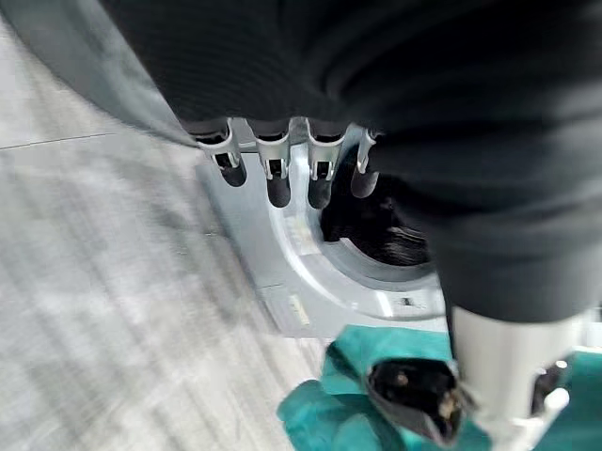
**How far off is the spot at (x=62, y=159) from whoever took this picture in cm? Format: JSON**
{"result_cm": 54.9}

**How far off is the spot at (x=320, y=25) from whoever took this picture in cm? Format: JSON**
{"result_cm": 5.5}

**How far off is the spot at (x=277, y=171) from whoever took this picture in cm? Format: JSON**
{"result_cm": 16.1}

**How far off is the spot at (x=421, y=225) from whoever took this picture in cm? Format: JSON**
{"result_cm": 7.2}

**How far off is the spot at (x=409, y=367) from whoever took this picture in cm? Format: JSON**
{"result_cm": 10.5}

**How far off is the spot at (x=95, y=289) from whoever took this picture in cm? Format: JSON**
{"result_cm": 54.4}

